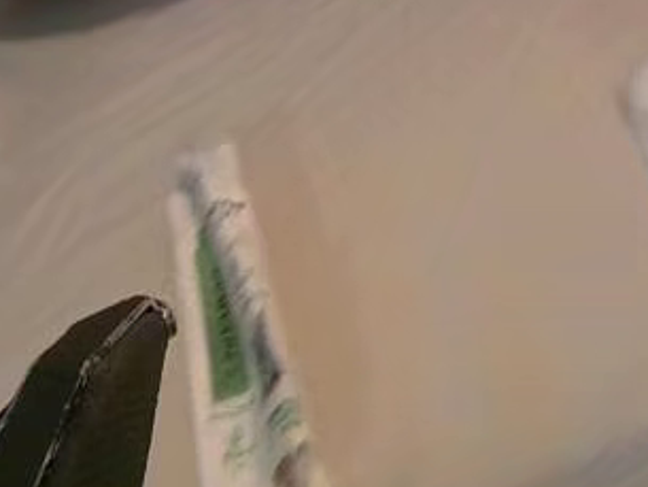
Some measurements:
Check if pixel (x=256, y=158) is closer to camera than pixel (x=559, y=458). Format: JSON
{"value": false}
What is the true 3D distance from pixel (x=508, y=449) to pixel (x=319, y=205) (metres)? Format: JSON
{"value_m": 0.121}
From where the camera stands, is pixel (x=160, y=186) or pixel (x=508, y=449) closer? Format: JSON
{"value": "pixel (x=508, y=449)"}
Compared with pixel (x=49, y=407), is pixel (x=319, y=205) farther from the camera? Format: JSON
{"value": true}
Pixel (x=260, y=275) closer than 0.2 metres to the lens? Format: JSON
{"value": false}
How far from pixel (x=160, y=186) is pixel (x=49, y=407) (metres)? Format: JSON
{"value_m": 0.304}
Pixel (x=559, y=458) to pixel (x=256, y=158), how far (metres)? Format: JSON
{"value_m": 0.176}
